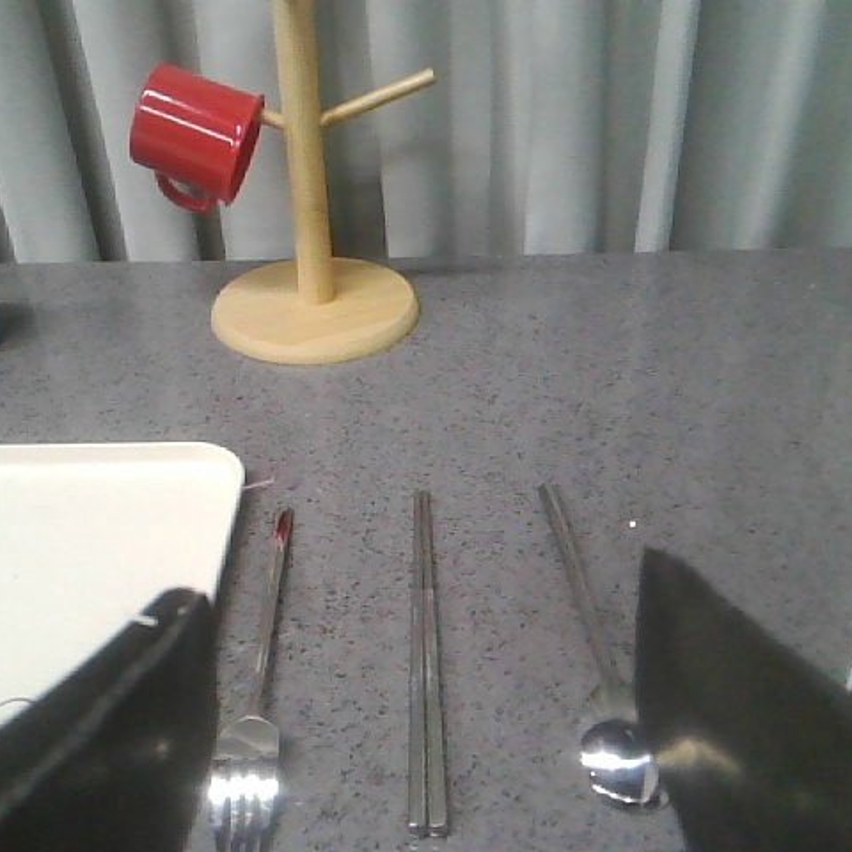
Gripper should back off from the spoon @ (622,767). Down or up in the image?
Up
Assuming the white plate @ (2,560) stays put, should the spoon @ (622,767) be carried down or up in the picture to reach it?
Up
is the fork @ (244,788) farther than 53 cm from the gripper fingertips, measured straight-line?
No
Versus the fork @ (244,788), is the spoon @ (622,767) further right or further left in the image?
Right
From the camera's view, compared with the fork @ (244,788), is the white plate @ (2,560) right or left?
Left
